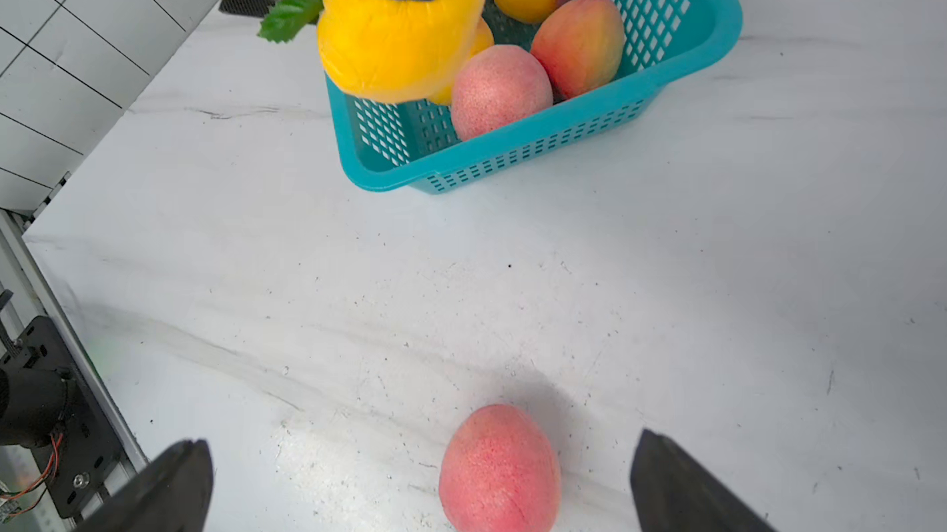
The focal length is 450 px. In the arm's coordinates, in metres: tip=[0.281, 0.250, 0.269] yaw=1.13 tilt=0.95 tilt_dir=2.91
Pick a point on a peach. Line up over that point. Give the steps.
Peach: pixel (502, 89)
Spot straight below the gripper: (508, 454)
Gap right in the image ≈ 0.015 m
Gap up in the image ≈ 0.219 m
Image right, in the arm's axes = (cos(yaw), sin(yaw)) = (cos(1.13), sin(1.13)) = (0.427, 0.904)
Image up, in the arm's axes = (-sin(yaw), cos(yaw)) = (-0.904, 0.427)
Move = gap right * image right + gap up * image up = 0.015 * (0.427, 0.904) + 0.219 * (-0.904, 0.427) = (-0.192, 0.107) m
Goal = tip + move = (0.281, 0.250) + (-0.192, 0.107) = (0.089, 0.357) m
Length of the move = sqrt((-0.192)^2 + 0.107^2) = 0.220 m
Already lined up (within 0.02 m)? 0.220 >= 0.02, so no
